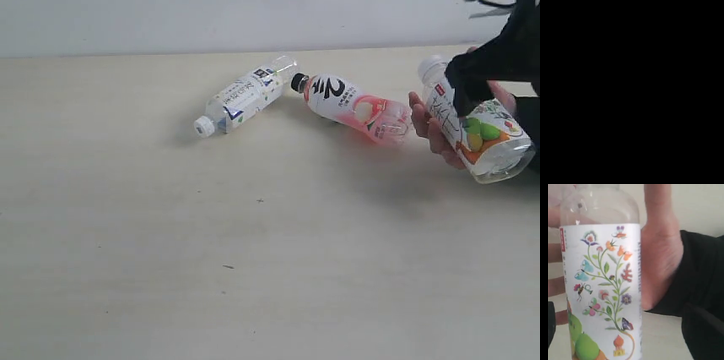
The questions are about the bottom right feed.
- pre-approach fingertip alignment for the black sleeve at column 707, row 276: right by 77 millimetres and up by 8 millimetres
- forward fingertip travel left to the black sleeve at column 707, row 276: 45 millimetres
